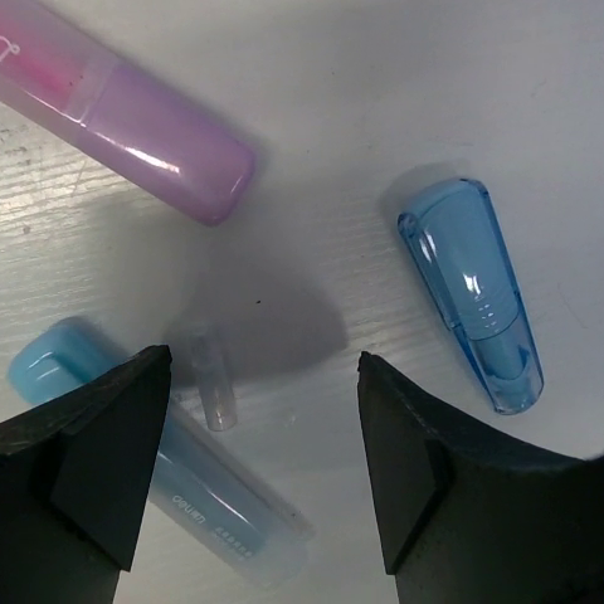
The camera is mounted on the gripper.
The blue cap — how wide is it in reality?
around 2.5 cm
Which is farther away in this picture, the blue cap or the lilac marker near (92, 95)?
the blue cap
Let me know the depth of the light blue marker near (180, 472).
around 15.4 cm
